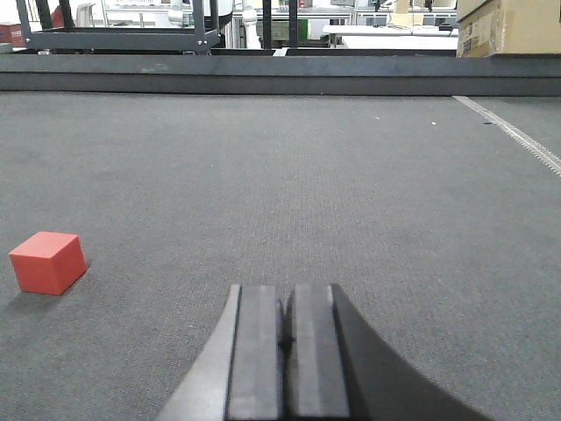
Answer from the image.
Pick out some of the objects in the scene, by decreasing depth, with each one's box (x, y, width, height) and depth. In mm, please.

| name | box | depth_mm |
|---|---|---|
| cardboard box | [457, 0, 104, 57] | 841 |
| red cube | [10, 232, 77, 63] | 320 |

